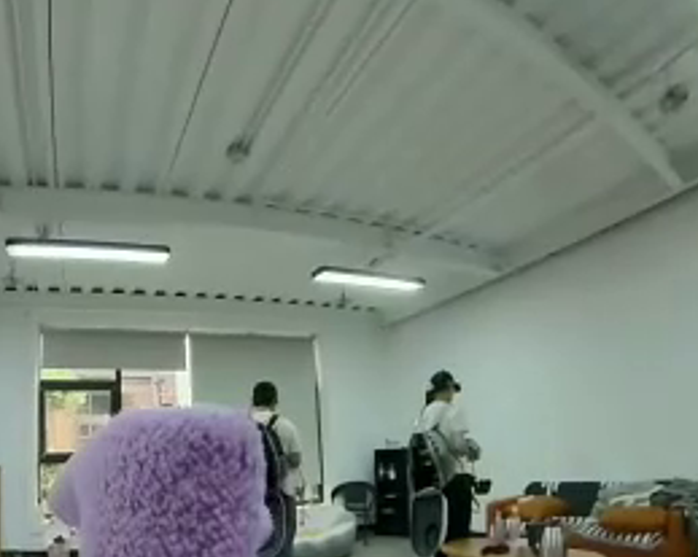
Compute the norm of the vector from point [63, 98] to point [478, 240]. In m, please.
3.639 m
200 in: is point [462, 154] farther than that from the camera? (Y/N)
N
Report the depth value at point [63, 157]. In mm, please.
2066 mm
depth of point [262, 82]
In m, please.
2.097 m
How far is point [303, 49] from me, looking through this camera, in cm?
197.6 cm
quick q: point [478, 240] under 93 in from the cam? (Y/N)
N
